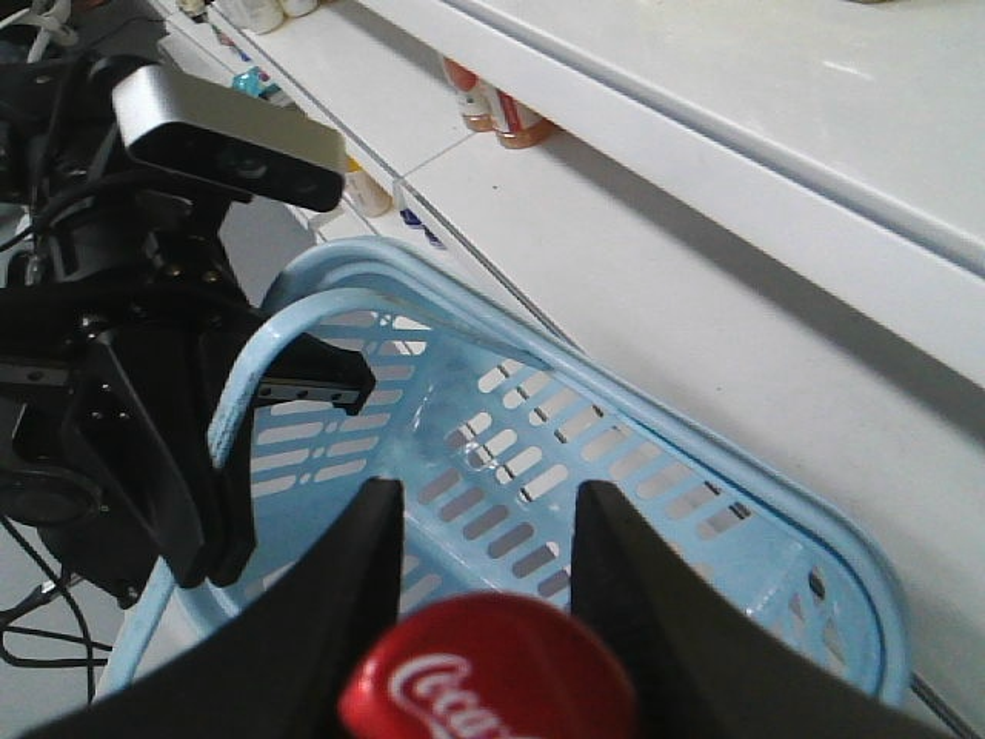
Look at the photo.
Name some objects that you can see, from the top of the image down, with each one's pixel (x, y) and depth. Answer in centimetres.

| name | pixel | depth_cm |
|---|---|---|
| orange and white bottle | [473, 103] | 81.1 |
| orange and white bottle | [516, 127] | 79.1 |

